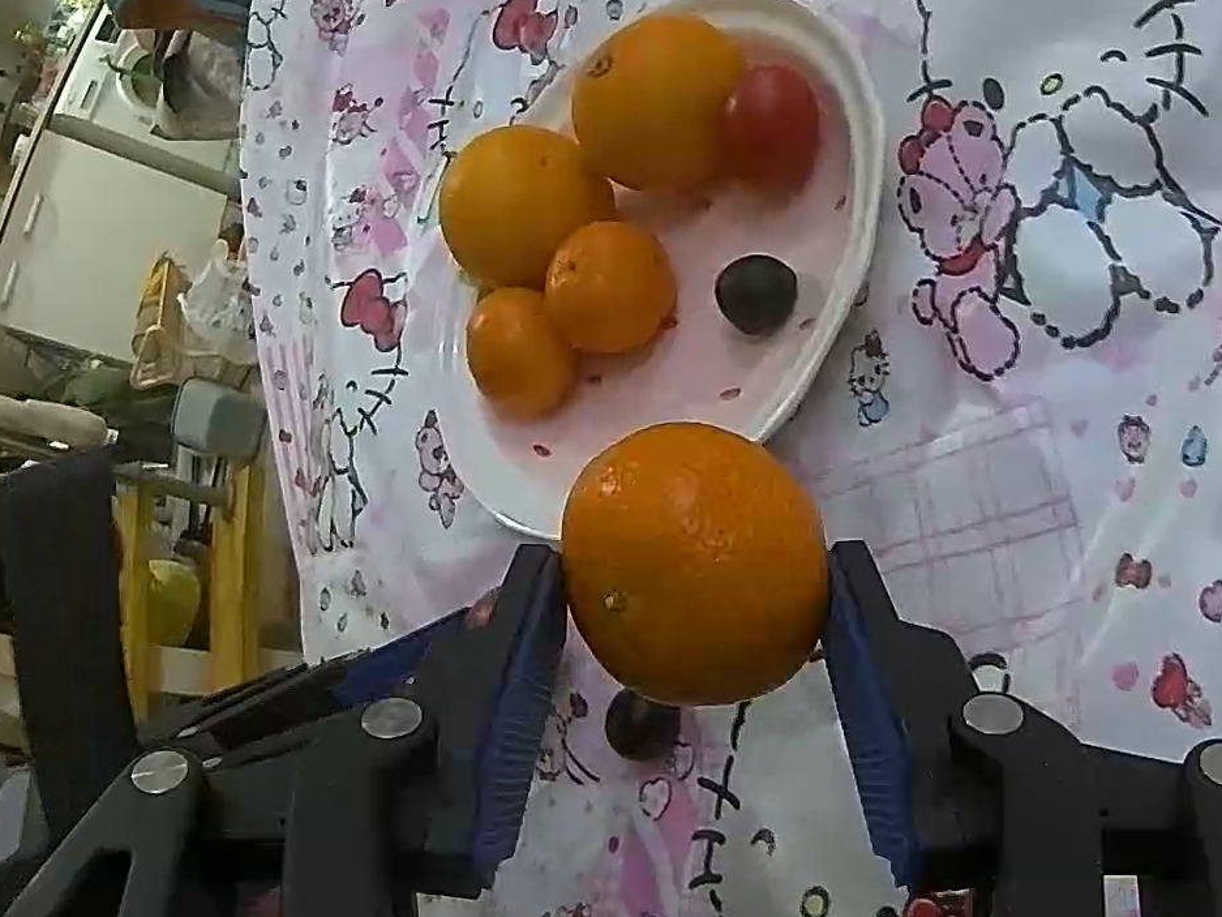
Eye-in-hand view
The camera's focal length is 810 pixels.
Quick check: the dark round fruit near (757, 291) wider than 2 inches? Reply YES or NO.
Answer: NO
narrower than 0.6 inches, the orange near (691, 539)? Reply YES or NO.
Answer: NO
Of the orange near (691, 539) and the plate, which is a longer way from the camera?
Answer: The plate
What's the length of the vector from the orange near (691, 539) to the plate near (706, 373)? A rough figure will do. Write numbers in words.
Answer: Six inches
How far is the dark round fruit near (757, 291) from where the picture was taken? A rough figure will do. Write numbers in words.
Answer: Nine inches
